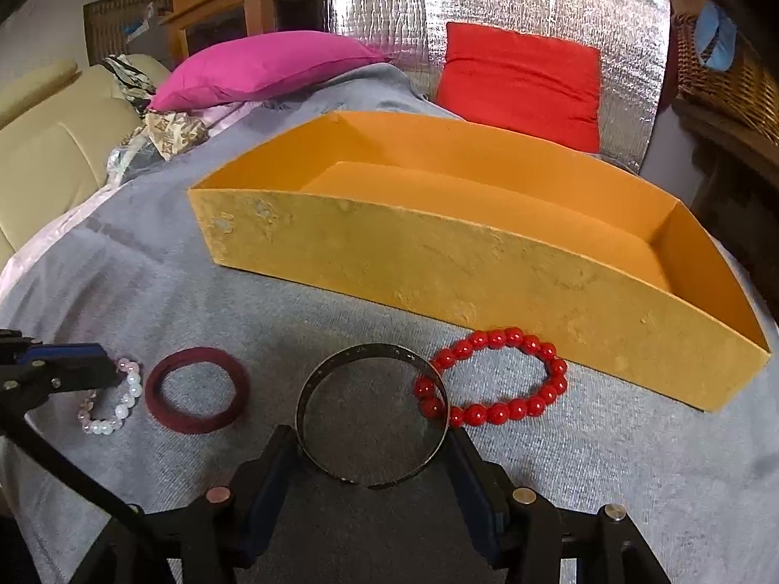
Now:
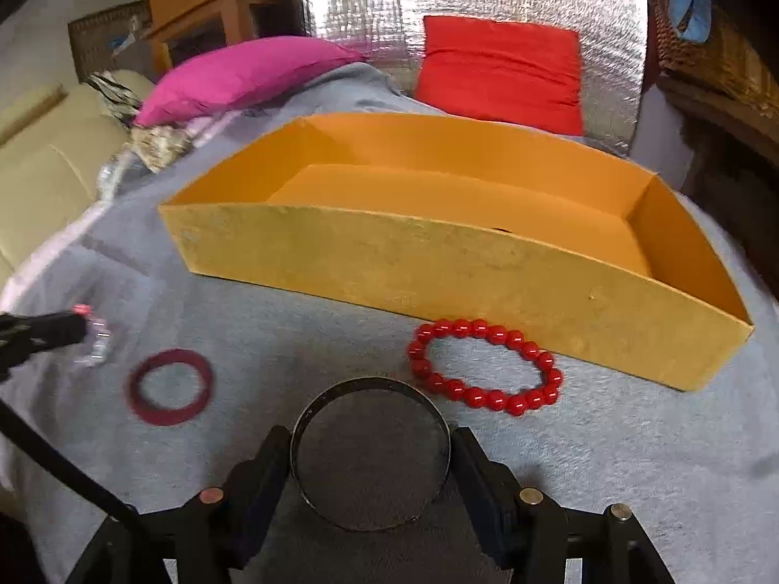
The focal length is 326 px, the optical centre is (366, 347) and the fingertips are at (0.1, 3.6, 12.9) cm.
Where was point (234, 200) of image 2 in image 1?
[269, 188]
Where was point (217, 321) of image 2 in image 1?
[249, 319]
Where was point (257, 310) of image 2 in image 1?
[289, 308]
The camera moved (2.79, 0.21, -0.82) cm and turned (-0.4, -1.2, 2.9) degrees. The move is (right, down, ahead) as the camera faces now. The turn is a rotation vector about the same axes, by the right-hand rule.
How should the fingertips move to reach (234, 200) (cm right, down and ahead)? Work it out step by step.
Same point in image 1: (269, 188)
Lens distortion: too large to triangulate
Depth ≈ 24.1 cm
Right of the camera ≈ -11.3 cm
Down from the camera ≈ -12.5 cm
Offset = (right, down, depth) − fingertips = (-11.3, -12.5, 24.1) − (0.1, 3.6, 12.9) = (-11.4, -16.1, 11.2) cm
If I closed now, would that point be between the fingertips? no
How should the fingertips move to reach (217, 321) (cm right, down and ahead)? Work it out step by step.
Same point in image 1: (249, 319)
Lens distortion: too large to triangulate
Depth ≈ 18.4 cm
Right of the camera ≈ -9.1 cm
Down from the camera ≈ -1.6 cm
Offset = (right, down, depth) − fingertips = (-9.1, -1.6, 18.4) − (0.1, 3.6, 12.9) = (-9.2, -5.2, 5.5) cm
If I closed now, would that point be between the fingertips? no
